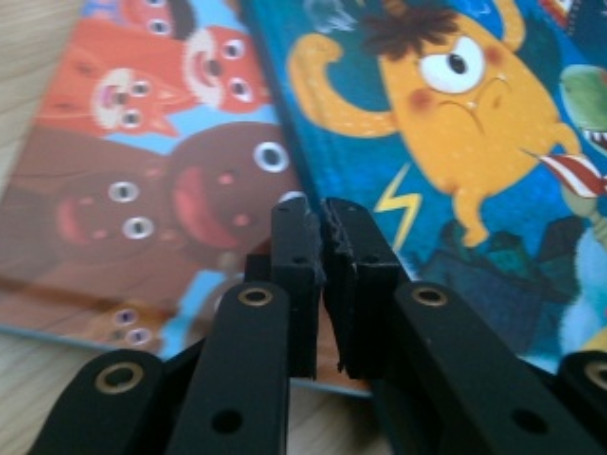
Input: Please tell me the depth of the spot at pixel (x=10, y=308) as seen from the camera.
[A] 44 millimeters
[B] 82 millimeters
Output: B
Input: Please tell me the depth of the spot at pixel (x=33, y=169) as seen from the camera.
[A] 13 millimeters
[B] 25 millimeters
[C] 48 millimeters
[D] 91 millimeters
Output: D
Input: Please tell me the depth of the spot at pixel (x=367, y=150) as seen from the camera.
[A] 123 millimeters
[B] 62 millimeters
Output: A
Input: Please tell me the depth of the spot at pixel (x=365, y=93) as seen from the camera.
[A] 301 millimeters
[B] 85 millimeters
[C] 197 millimeters
[D] 129 millimeters
Output: D
